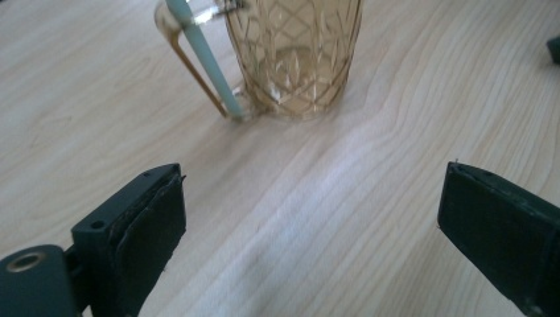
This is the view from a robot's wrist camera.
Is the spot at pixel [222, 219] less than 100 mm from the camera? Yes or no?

No.

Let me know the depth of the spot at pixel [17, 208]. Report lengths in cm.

18 cm.

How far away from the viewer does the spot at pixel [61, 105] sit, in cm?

22 cm.

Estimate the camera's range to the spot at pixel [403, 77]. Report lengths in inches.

8 in.

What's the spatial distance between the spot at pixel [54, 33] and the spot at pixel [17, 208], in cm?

17 cm.

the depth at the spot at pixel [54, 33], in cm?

26 cm.

